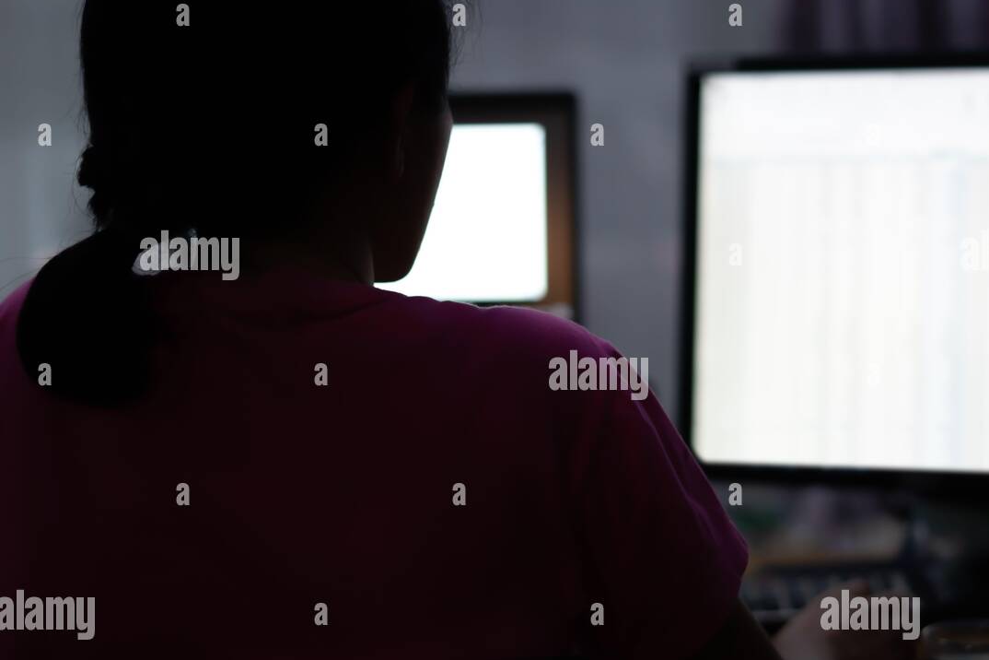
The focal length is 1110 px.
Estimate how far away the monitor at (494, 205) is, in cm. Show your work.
Endpoints: (481, 92), (481, 305)
Actual size ≈ 27.2 cm
Size in the image = 305 - 92 = 213 px
Distance = focal length × actual size / size in the image = 1110 × 27.2 / 213 = 141.7 cm
